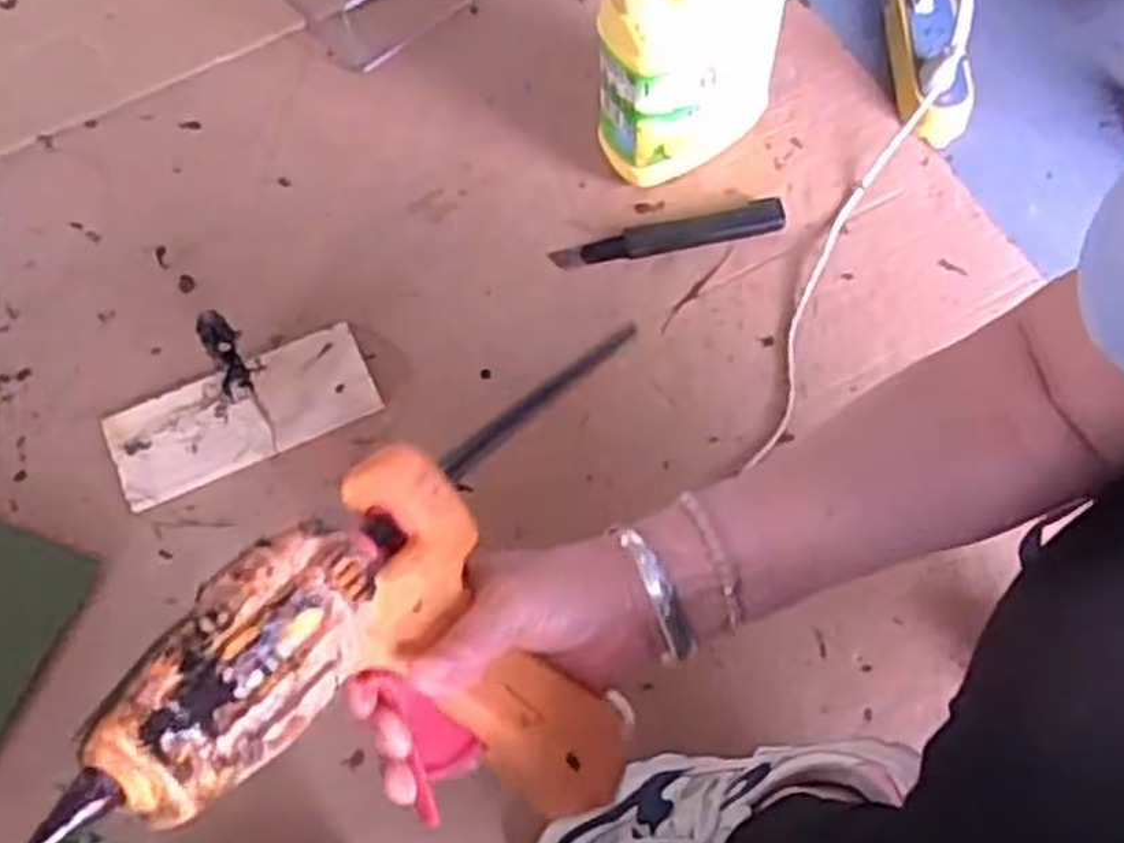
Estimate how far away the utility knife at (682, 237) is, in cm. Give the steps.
Edges: (551, 261), (785, 212)
True size across the view: about 19.8 cm
Apparent size = sqrt((785 - 551)^2 + (261 - 212)^2) = 239 px
Focal length: about 1060 px
Depth = focal length * true size / apparent size = 1060 * 19.8 / 239 = 87.8 cm
